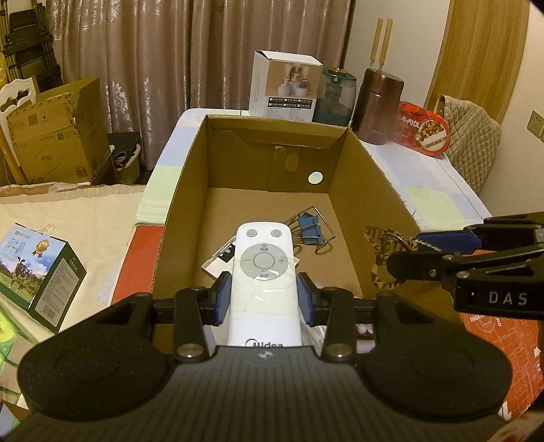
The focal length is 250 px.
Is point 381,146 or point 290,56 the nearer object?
point 290,56

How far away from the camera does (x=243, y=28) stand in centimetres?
115.1

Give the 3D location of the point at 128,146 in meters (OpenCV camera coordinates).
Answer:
(-0.822, -0.417, 1.325)

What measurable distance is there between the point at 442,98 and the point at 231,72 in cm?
110.5

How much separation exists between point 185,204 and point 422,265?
0.694ft

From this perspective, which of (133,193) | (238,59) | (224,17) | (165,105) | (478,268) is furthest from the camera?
(165,105)

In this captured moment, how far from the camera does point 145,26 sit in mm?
1008

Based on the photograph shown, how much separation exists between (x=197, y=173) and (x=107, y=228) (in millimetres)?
553

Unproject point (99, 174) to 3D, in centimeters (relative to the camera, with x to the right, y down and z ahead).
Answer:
(-75.8, -18.6, 97.3)

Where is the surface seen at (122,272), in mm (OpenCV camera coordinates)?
(-184, 74, 284)

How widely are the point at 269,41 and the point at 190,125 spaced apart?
3.158ft

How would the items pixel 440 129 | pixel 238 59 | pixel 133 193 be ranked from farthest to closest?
pixel 238 59, pixel 133 193, pixel 440 129

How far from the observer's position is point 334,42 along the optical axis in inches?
47.40

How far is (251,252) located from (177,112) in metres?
1.553

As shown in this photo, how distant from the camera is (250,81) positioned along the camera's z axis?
4.401ft

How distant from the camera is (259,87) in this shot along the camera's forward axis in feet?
1.781

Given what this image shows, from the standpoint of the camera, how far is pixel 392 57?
80.5cm

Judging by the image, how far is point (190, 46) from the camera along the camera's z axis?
1.145 m

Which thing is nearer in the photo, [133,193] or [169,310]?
[169,310]

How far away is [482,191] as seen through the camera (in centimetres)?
86.5

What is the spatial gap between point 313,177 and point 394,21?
3.051 ft

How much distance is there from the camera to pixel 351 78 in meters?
0.545

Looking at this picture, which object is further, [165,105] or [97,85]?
[165,105]
